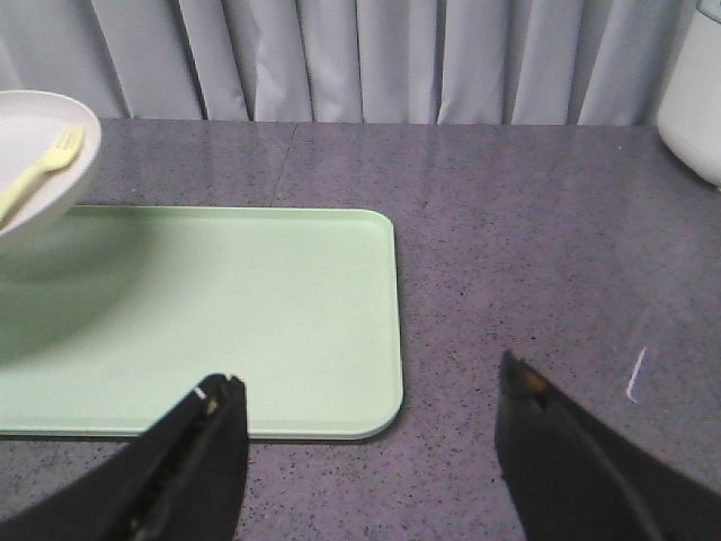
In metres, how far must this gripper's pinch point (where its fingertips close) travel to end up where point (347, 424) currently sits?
0.257

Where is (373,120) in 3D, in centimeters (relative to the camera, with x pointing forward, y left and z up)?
(75.7, -2.3, 18.7)

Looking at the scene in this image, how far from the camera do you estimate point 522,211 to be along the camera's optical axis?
1.889ft

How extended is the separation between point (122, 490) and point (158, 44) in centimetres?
74.0

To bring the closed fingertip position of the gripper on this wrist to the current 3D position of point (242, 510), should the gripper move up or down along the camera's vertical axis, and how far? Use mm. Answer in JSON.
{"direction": "down", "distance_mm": 112}

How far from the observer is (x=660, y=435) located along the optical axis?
35.7 centimetres

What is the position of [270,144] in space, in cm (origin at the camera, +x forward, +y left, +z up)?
(71.0, 11.0, 14.4)

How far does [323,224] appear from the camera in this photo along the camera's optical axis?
0.552 meters

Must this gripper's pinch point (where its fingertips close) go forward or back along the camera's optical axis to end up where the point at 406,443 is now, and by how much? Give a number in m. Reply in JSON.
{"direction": "forward", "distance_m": 0.237}

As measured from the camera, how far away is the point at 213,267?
496 millimetres

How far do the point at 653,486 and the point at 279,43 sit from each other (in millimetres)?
715

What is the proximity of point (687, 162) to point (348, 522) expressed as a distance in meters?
0.539

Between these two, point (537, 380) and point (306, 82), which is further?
point (306, 82)

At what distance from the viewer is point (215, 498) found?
9.7 centimetres

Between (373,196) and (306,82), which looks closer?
(373,196)

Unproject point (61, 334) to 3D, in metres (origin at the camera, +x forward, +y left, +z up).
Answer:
(0.427, 0.226, -0.059)

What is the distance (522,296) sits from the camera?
1.532 feet

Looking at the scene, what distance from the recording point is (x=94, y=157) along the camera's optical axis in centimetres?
42.1

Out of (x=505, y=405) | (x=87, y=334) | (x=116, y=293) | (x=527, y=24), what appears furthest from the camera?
(x=527, y=24)

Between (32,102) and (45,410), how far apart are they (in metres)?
0.271

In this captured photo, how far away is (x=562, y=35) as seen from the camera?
0.671 metres

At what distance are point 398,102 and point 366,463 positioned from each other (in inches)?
20.66

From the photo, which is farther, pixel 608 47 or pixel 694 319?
pixel 608 47

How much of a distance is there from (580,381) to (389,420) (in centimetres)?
14.4

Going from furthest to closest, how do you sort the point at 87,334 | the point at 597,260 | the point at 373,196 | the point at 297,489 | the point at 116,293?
the point at 373,196, the point at 597,260, the point at 116,293, the point at 87,334, the point at 297,489

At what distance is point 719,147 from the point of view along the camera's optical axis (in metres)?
0.562

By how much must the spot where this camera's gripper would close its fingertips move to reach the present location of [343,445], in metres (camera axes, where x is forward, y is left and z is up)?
(0.235, 0.012, -0.087)
